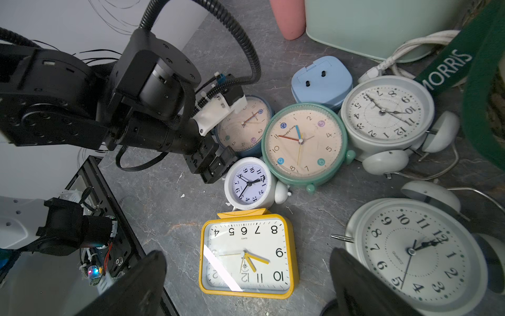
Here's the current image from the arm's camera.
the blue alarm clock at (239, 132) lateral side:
Left
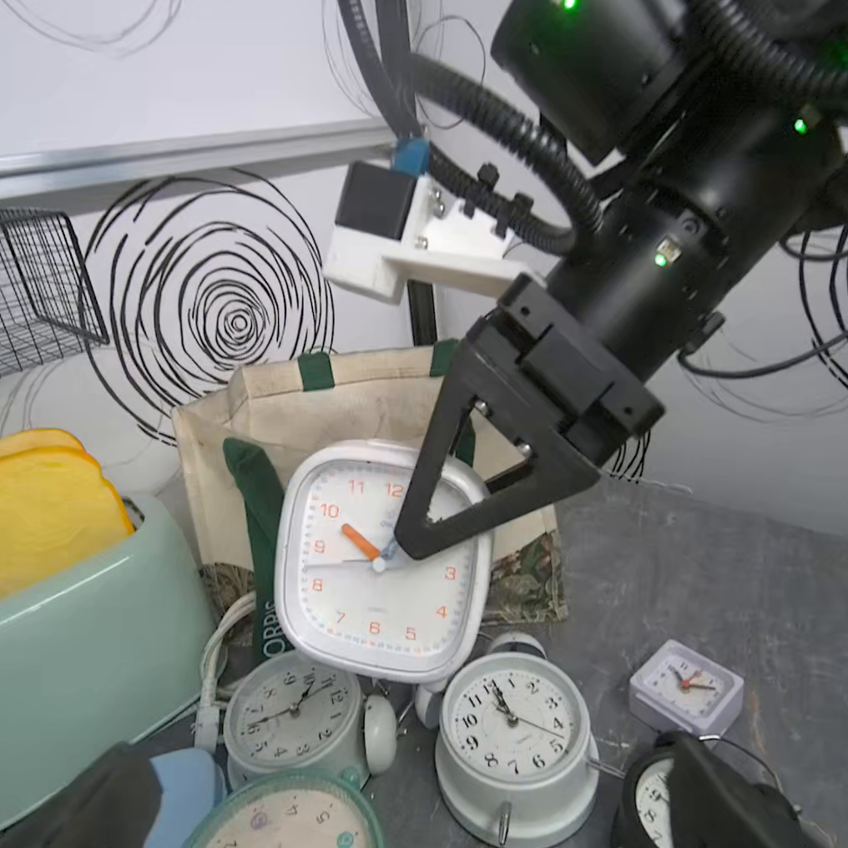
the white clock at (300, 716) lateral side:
Left
